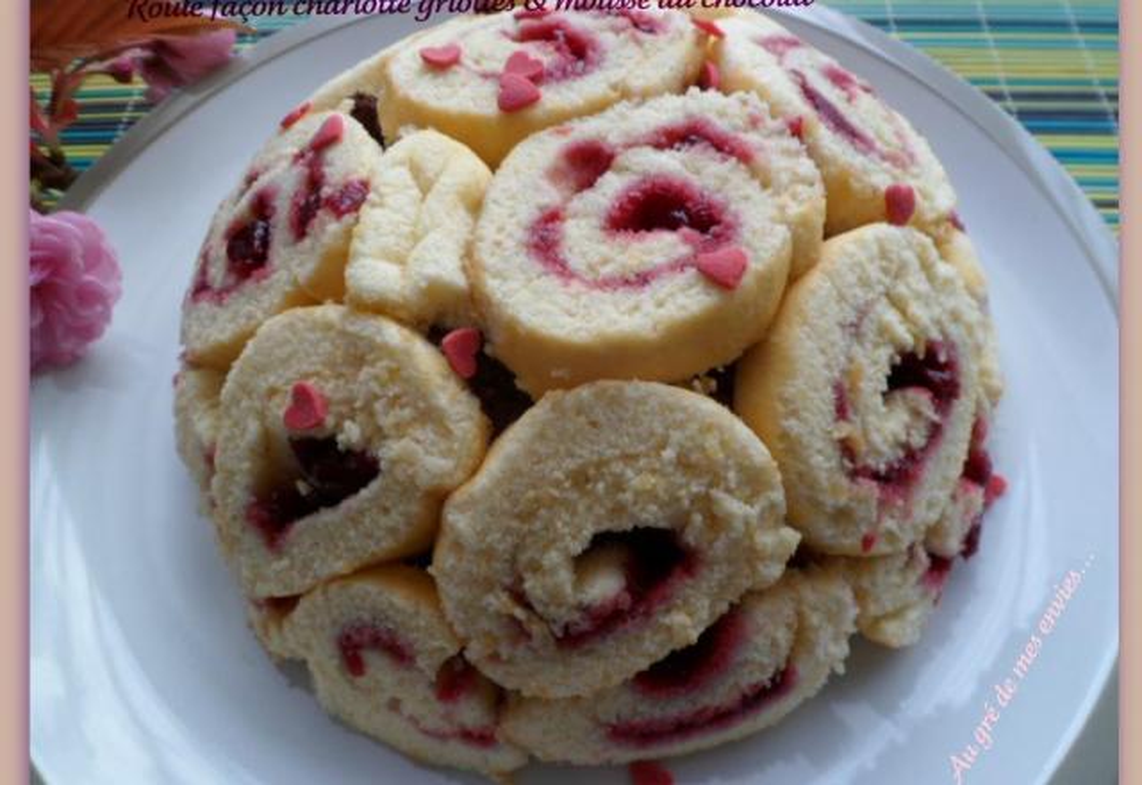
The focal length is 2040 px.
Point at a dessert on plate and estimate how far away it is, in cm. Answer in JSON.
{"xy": [587, 388], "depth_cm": 44.7}
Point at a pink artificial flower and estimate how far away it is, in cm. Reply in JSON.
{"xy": [68, 286], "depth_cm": 52.8}
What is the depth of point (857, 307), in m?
0.46
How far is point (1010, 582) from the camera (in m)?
0.51
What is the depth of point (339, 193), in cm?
47.7
